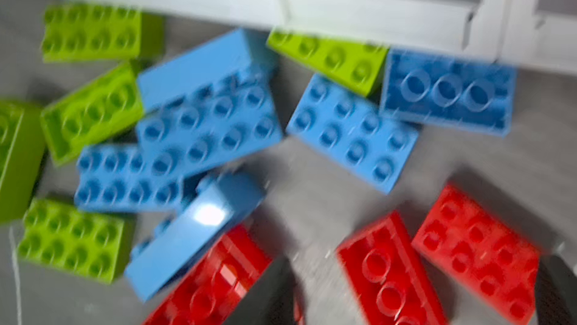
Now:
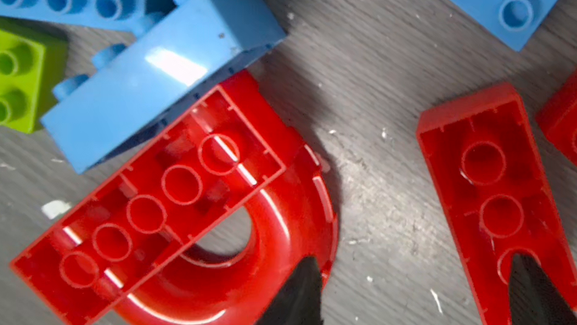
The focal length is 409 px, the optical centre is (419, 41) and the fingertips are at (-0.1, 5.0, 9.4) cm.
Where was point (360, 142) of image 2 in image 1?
[313, 261]
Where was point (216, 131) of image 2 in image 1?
[222, 266]
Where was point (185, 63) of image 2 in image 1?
[205, 224]
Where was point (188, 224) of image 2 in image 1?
out of view
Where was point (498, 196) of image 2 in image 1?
[386, 287]
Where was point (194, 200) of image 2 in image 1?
[209, 314]
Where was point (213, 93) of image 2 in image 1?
[221, 240]
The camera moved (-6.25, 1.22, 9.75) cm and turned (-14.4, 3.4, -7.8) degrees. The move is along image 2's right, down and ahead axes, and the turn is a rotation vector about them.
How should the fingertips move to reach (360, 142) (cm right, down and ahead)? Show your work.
Same point in image 1: (313, 261)
Lens distortion: small
Corrected for the turn = (313, 261) rotated by (14.4, -3.4, 7.8) degrees = (277, 129)
Disparity in x = 277 − 360 = -83 px
Pixels from centre = 277 − 419 = -142 px
Depth = (focal length × move right − pixels from centre × move ahead) / disparity = (409 × (-6.25) − (-142) × 9.75) / (-83) = (-2556.25 − (-1384.5)) / (-83) = -1171.75 / (-83) = 14.1 cm
Right of the camera ≈ -2.0 cm
Down from the camera ≈ 3.3 cm
From the fingertips = (right, down, depth) − fingertips = (-2.0, 3.3, 14.1) − (-0.1, 5.0, 9.4) = (-1.9, -1.7, 4.7) cm
Would the fingertips close on that exact spot? no
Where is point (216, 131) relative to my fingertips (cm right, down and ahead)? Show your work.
Same point in image 1: (222, 266)
Lens distortion: small
Corrected for the turn = (222, 266) rotated by (14.4, -3.4, 7.8) degrees = (190, 124)
Disparity in x = 190 − 216 = -26 px
Pixels from centre = 190 − 419 = -229 px
Depth = (focal length × move right − pixels from centre × move ahead) / disparity = (409 × (-6.25) − (-229) × 9.75) / (-26) = (-2556.25 − (-2232.75)) / (-26) = -323.5 / (-26) = 12.4 cm
Right of the camera ≈ -6.2 cm
Down from the camera ≈ 2.5 cm
From the fingertips = (right, down, depth) − fingertips = (-6.2, 2.5, 12.4) − (-0.1, 5.0, 9.4) = (-6.1, -2.5, 3.0) cm
Would the fingertips close on that exact spot? no
